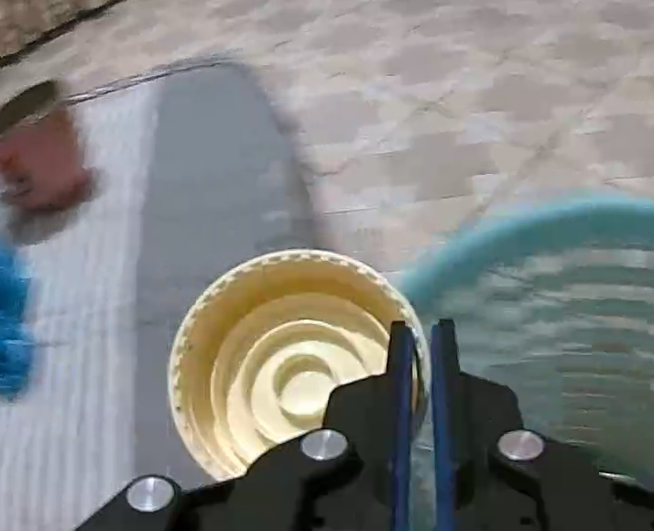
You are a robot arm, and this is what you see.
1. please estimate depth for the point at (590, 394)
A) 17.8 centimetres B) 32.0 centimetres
B
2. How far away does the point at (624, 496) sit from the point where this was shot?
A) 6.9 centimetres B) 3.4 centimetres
A
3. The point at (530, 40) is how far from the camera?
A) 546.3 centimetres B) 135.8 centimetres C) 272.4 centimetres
B
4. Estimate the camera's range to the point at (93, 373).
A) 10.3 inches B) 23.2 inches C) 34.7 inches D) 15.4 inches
A
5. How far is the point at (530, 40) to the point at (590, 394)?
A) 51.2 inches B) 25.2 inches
A
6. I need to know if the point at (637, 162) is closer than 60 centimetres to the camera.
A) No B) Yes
A
